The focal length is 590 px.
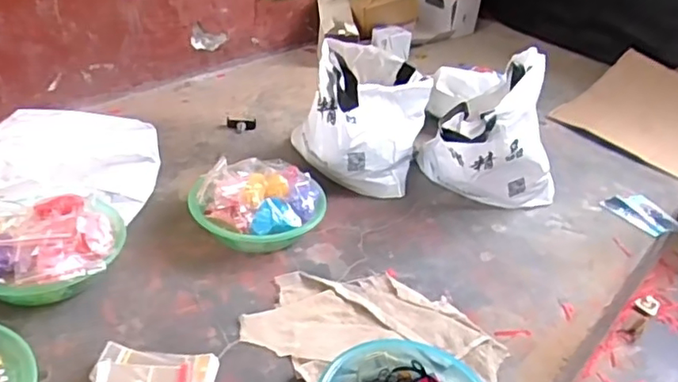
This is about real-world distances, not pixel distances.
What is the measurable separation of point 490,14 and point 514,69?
4.873 ft

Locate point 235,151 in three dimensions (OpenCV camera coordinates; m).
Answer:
(-0.236, -0.089, 1.351)

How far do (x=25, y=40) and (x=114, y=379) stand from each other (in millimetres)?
855

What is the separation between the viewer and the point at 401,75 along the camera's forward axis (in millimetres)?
1392

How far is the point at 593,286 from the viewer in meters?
1.070

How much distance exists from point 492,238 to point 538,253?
9.2 cm

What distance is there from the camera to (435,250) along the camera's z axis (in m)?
1.122

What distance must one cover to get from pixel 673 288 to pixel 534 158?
0.578 meters

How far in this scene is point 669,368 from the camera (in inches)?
47.29

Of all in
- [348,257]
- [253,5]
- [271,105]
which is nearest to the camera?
[348,257]

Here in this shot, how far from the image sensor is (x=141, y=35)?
150.8 centimetres

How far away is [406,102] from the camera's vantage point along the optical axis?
1.365 meters

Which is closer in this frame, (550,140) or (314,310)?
(314,310)

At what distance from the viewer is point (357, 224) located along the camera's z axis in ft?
3.814

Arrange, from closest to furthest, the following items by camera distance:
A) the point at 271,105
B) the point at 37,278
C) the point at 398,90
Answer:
the point at 37,278
the point at 398,90
the point at 271,105

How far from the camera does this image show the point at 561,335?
94.9 cm

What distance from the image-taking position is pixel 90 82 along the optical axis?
1446 millimetres

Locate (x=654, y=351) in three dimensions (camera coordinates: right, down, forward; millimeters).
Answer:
(655, 333, 1231)

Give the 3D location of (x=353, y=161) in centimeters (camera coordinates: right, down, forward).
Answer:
(3.0, -6.2, 123.0)

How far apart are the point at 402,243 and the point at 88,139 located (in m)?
0.626

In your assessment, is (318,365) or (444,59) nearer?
(318,365)

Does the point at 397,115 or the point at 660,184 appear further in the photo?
the point at 660,184

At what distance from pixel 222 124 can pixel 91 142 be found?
389mm
